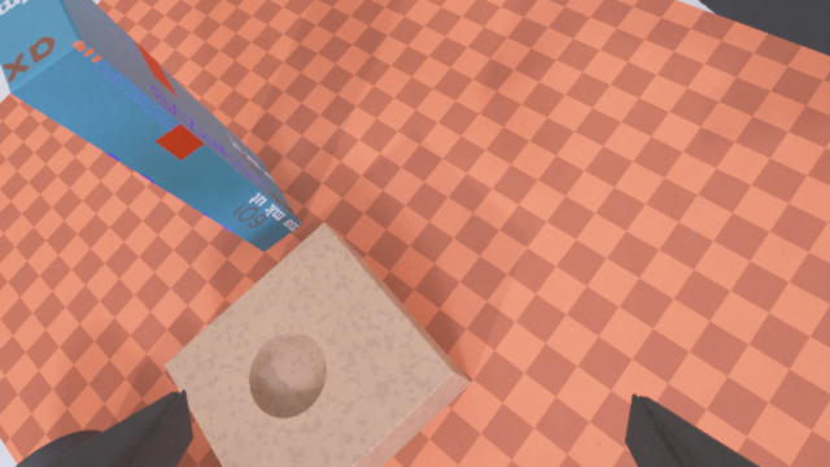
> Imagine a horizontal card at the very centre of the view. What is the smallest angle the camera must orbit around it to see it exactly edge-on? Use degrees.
66
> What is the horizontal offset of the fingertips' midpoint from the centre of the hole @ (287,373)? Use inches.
2.5
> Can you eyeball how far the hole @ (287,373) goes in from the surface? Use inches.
0.3
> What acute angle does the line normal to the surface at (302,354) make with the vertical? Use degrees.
0
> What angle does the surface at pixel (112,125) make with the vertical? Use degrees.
0
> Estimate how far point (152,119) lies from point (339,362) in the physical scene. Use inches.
4.2
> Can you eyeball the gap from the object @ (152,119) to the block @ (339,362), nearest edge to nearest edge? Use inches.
1.4
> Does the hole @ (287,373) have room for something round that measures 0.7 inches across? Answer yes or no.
Yes
